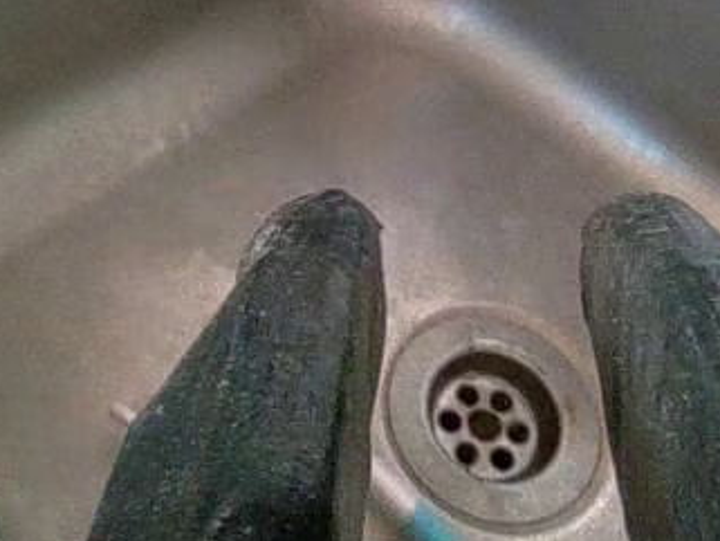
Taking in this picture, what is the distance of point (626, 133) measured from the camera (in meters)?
0.379

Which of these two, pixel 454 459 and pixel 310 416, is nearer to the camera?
pixel 310 416

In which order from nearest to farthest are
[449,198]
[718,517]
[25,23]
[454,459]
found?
[718,517] < [25,23] < [454,459] < [449,198]

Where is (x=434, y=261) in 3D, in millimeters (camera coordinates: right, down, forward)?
(29, -4, 350)

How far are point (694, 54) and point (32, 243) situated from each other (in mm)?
261

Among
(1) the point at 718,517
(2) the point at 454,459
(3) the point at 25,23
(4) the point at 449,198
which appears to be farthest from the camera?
(4) the point at 449,198

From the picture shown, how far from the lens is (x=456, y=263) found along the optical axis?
1.152ft

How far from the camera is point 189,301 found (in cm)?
32.1

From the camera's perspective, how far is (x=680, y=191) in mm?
377

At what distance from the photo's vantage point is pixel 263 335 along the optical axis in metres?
0.069

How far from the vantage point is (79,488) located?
285 mm

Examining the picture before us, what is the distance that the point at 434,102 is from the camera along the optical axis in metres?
0.390

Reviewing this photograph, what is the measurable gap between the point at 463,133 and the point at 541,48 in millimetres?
53

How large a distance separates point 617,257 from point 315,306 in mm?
31

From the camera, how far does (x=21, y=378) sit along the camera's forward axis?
0.295 m

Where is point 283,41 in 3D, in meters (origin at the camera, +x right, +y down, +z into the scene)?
(-0.033, -0.099, 0.379)

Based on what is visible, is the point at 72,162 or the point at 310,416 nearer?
the point at 310,416

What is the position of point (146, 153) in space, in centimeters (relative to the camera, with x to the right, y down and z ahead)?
(-8.1, -4.5, 34.0)

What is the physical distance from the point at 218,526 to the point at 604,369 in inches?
1.74

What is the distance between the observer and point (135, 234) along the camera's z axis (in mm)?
327

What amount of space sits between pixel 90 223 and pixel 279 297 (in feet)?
0.881

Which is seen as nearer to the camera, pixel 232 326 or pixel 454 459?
pixel 232 326

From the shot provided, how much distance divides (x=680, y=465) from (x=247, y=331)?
0.034m
